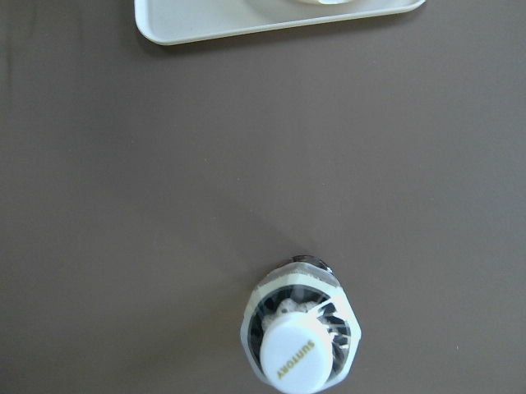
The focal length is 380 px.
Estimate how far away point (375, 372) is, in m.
0.35
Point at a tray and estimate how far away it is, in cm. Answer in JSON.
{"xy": [168, 22], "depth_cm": 40.5}
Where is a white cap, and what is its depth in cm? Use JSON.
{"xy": [297, 346], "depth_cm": 15.7}
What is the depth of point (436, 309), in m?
0.35
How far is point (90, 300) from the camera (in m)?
0.38
